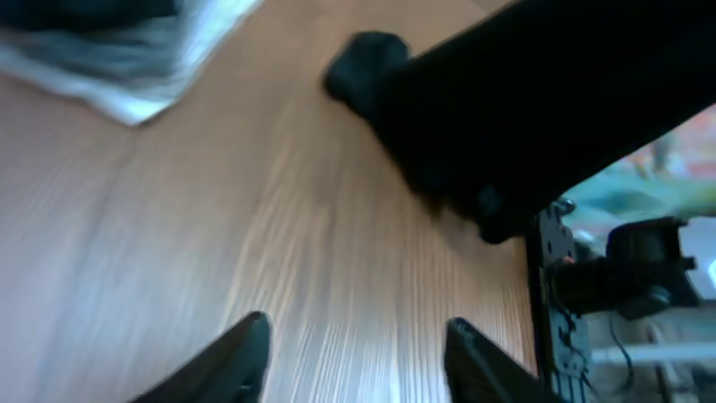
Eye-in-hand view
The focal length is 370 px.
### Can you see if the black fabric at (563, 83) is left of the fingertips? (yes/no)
No

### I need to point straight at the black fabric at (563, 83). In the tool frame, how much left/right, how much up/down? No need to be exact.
You'd move 7 inches to the right and 1 inch up.

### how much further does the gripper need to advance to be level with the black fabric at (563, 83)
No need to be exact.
The black fabric at (563, 83) is 10 inches ahead.

